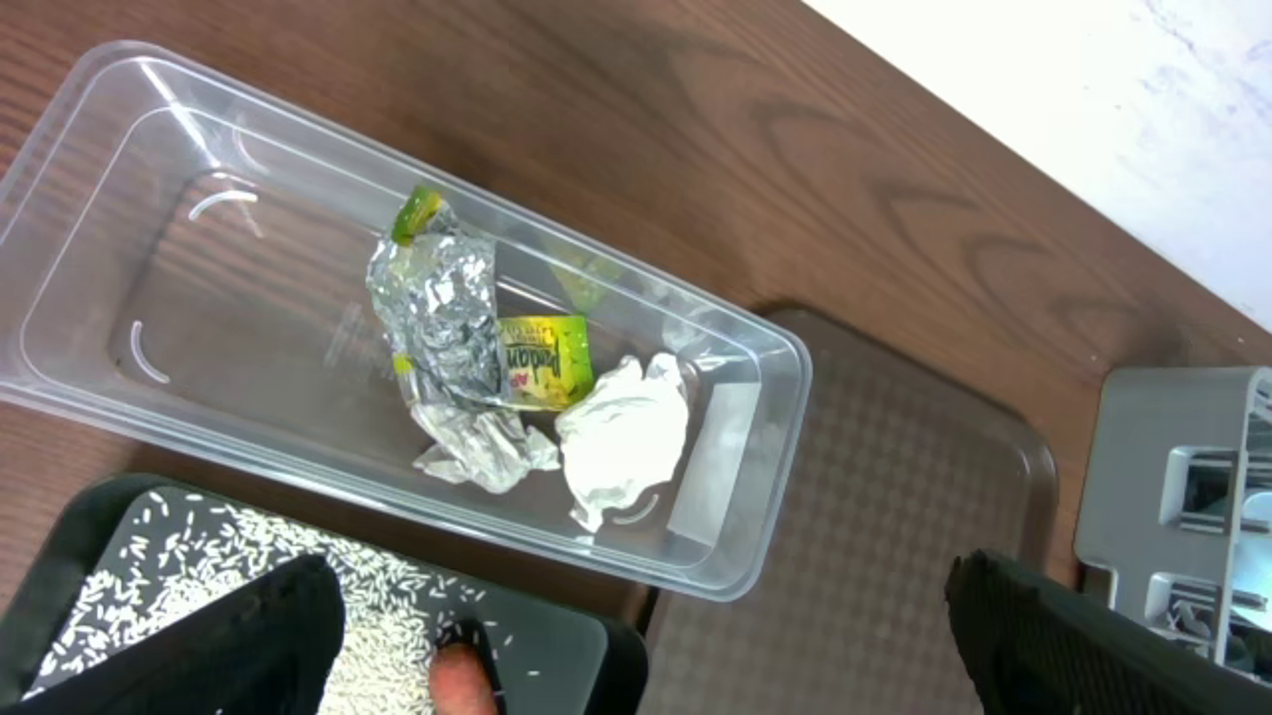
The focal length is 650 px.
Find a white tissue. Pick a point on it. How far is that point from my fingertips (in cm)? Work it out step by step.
Where the fingertips would meet: at (634, 587), depth ≈ 9.5 cm
White tissue: at (621, 429), depth ≈ 35.2 cm
Forward = object depth - fingertip depth = 35.2 - 9.5 = 25.7 cm
Right of the fingertips ≈ -1.0 cm
Down from the fingertips ≈ 0.5 cm
Distance = √(forward² + right² + down²) = √(25.7² + (-1.0)² + 0.5²) = 25.7 cm
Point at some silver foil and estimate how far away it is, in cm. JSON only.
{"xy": [430, 277], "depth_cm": 27.4}
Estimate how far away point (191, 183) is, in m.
0.313
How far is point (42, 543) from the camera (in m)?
0.280
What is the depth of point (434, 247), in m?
0.274
